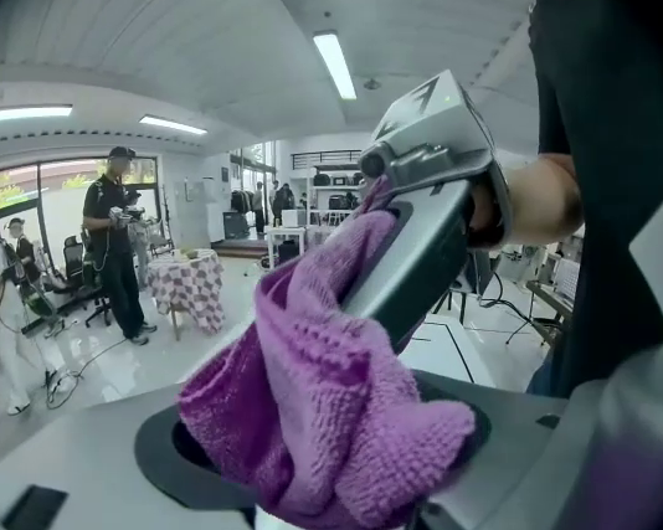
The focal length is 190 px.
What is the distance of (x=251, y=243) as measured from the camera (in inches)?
170.67

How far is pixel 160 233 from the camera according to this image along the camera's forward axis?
3.461 metres

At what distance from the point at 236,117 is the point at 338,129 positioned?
2048mm

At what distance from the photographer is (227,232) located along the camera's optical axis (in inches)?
197.66

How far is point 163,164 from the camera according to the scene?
3.111m

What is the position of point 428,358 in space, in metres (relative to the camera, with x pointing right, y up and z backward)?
(0.238, -0.220, -0.395)

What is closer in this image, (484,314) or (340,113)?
(484,314)

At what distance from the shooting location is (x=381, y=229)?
0.112 metres

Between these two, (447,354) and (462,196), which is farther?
(447,354)

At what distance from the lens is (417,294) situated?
96mm

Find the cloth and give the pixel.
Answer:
(320, 413)

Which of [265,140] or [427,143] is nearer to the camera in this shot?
[427,143]

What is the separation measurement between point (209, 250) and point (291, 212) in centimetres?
156.2

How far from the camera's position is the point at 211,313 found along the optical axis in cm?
146.8

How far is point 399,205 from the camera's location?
12.3cm

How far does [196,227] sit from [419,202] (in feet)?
17.168

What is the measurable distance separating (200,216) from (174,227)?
82.1cm

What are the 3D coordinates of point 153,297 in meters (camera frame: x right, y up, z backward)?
(-1.510, -0.242, -1.205)
